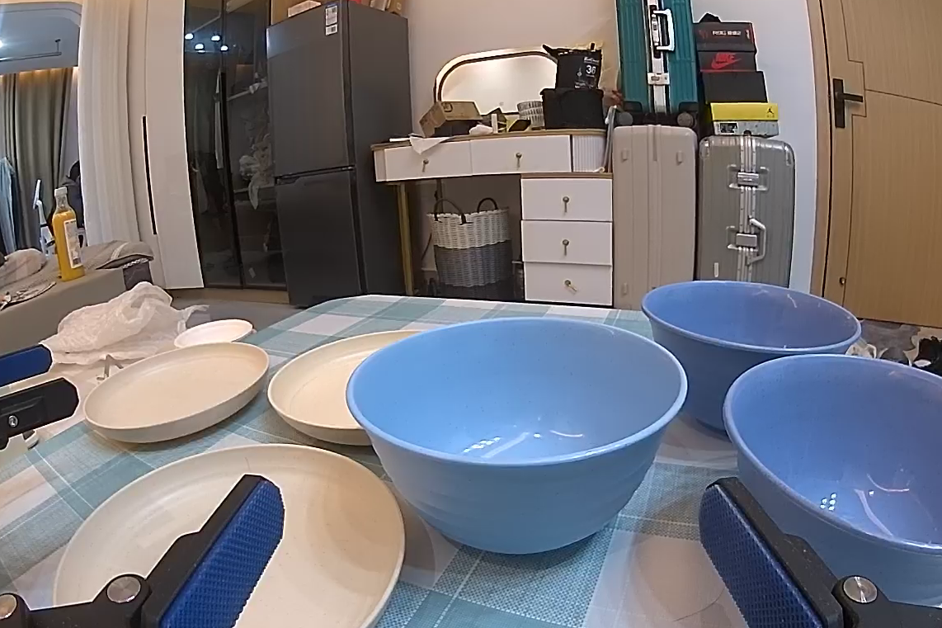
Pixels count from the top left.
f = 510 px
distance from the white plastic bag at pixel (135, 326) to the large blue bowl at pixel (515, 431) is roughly 91.0 centimeters
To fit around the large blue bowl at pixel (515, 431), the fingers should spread 12.9 centimeters.
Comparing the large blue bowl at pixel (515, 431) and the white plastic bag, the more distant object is the white plastic bag.
